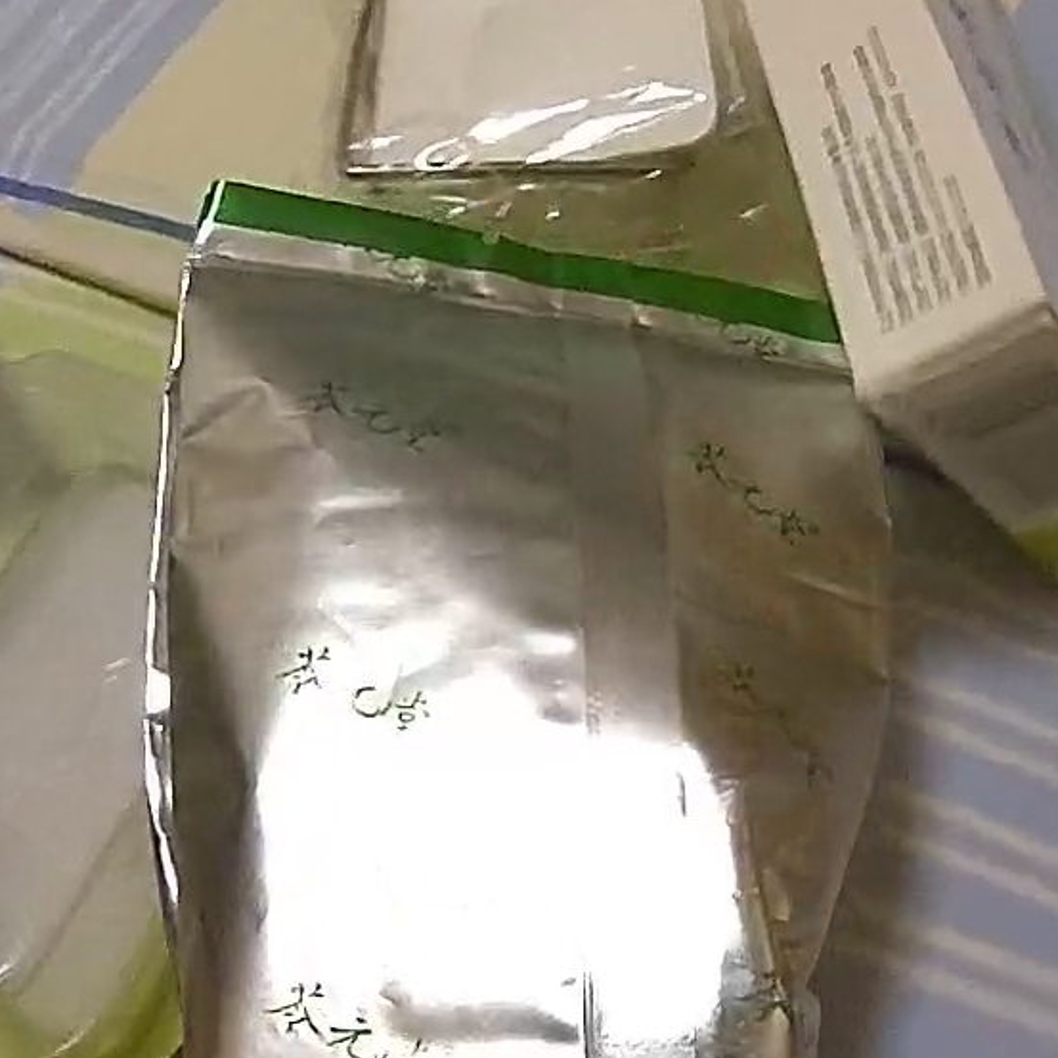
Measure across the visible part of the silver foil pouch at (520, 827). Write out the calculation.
Physical size ≈ 6.0 cm
Edge pixels: (158, 821), (858, 833)
Size in pixels = √((858 − 158)² + (833 − 821)²) = 700 px
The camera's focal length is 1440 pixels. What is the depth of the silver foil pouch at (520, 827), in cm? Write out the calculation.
Depth = focal length × physical size / size in pixels = 1440 × 6.0 / 700 = 12.3 cm
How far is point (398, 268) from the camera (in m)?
0.14
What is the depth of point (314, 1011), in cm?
10.9
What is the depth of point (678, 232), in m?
0.21
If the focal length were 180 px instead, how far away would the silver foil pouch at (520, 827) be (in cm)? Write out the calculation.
Depth = focal length × physical size / size in pixels = 180 × 6.0 / 700 = 1.5 cm
